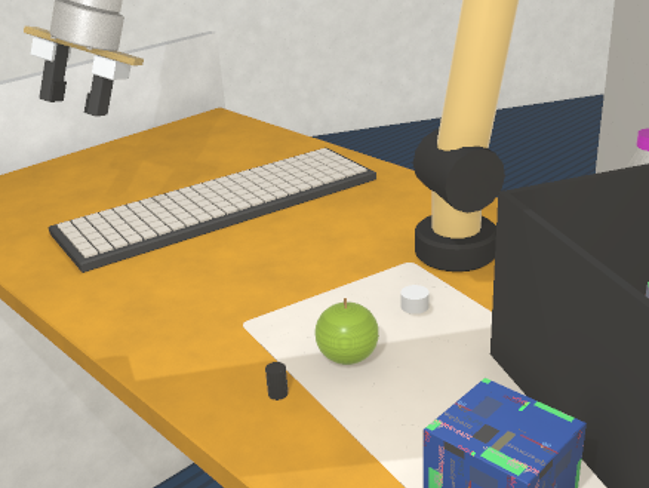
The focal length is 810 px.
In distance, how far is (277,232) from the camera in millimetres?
1034

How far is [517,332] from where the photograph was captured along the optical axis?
70.8cm

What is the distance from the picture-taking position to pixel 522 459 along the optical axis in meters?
0.549

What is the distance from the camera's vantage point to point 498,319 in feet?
2.431

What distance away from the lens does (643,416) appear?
54.9cm

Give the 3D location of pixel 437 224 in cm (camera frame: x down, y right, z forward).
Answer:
(-2.2, 13.0, 92.3)

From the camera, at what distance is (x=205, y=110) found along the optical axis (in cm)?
149.1

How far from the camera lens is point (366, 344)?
0.746m

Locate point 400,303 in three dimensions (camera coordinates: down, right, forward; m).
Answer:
(0.063, 0.081, 0.855)

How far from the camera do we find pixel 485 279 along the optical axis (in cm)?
90.0

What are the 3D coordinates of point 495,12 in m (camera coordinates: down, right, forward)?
(-0.231, 0.171, 0.812)

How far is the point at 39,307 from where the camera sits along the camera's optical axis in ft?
2.951
